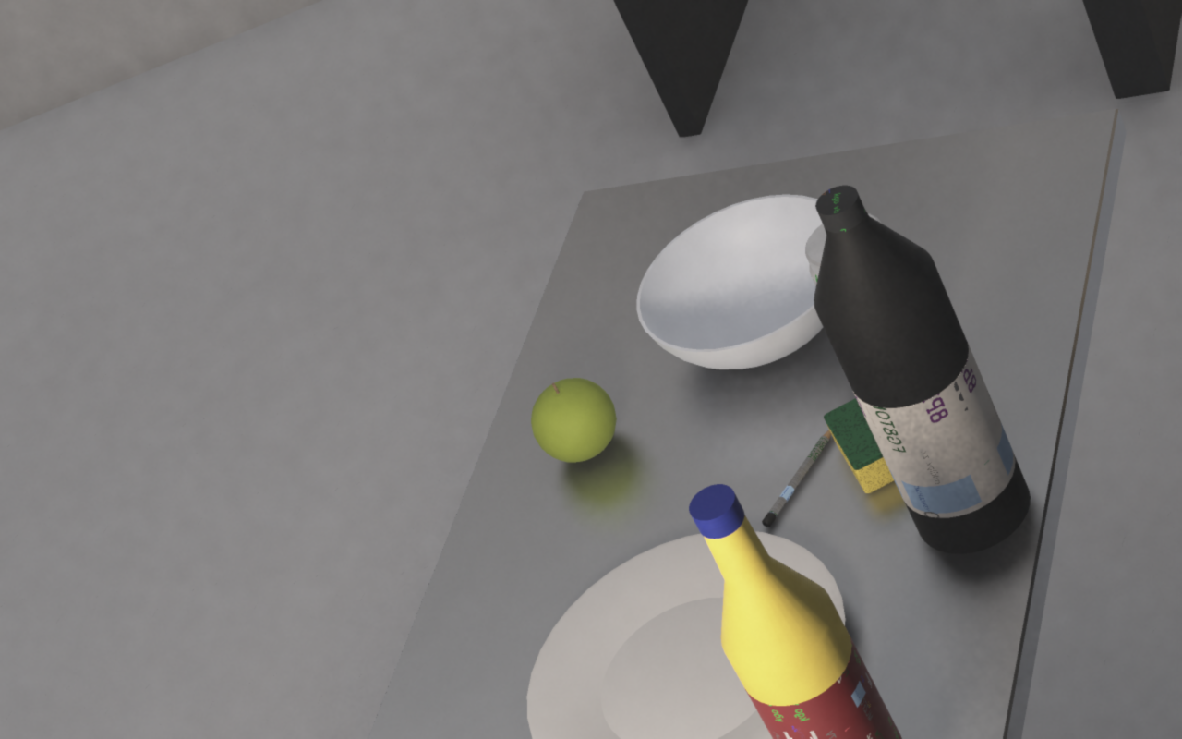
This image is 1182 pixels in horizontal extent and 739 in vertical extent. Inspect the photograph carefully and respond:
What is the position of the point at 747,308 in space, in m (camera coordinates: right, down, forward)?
(0.135, -0.053, 2.094)

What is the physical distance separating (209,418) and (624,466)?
59.25 inches

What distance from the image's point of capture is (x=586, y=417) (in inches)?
78.63

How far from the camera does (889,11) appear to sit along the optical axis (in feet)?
11.367

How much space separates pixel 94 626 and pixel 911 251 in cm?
179.1

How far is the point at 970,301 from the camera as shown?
6.527 feet

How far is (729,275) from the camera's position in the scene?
2.116 m

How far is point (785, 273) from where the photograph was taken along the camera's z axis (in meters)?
2.100

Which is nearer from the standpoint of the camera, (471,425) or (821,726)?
(821,726)

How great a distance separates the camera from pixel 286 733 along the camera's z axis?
2.868 m

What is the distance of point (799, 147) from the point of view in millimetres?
3313

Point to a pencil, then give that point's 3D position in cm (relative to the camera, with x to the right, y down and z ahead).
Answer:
(796, 479), at (16.1, 8.7, 190.8)

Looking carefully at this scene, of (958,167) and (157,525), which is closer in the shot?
(958,167)

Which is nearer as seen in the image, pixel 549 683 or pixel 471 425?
pixel 549 683

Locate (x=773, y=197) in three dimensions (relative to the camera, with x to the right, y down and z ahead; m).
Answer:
(0.157, -0.148, 2.093)

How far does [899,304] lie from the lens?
5.387ft

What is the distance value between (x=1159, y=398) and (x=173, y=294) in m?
1.618

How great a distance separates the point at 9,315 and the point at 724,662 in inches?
90.60
